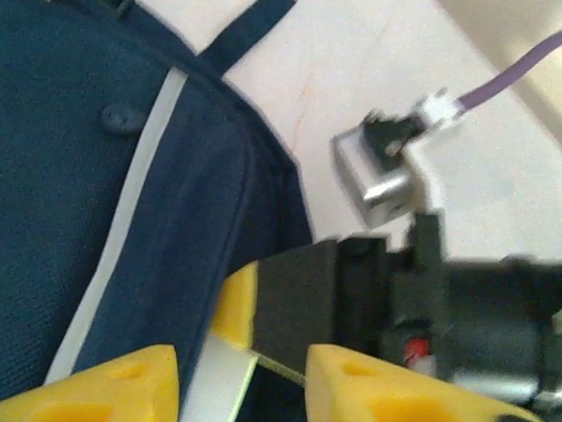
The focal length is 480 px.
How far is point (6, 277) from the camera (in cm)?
18.2
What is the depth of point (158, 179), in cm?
22.4
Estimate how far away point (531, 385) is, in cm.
16.5
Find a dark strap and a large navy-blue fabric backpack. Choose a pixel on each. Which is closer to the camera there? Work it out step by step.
Dark strap: at (267, 11), depth ~ 37.4 cm
Large navy-blue fabric backpack: at (59, 179), depth ~ 20.4 cm
Depths: 20.4 < 37.4
Closer: large navy-blue fabric backpack
